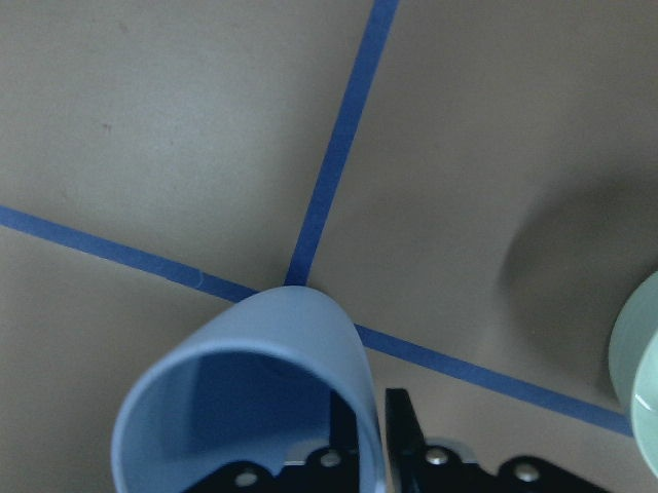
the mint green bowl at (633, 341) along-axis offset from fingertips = 3 cm
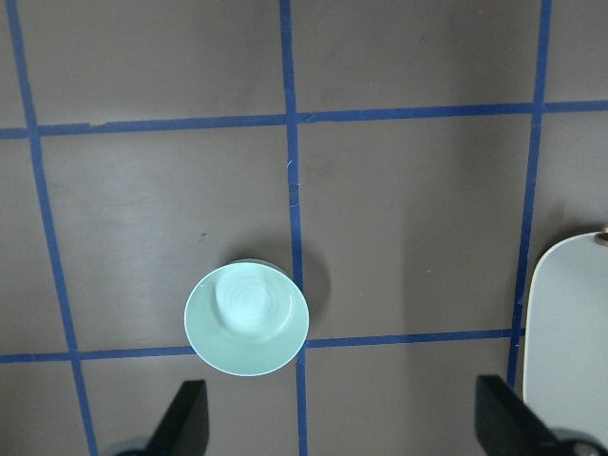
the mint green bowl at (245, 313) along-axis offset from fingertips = 30 cm
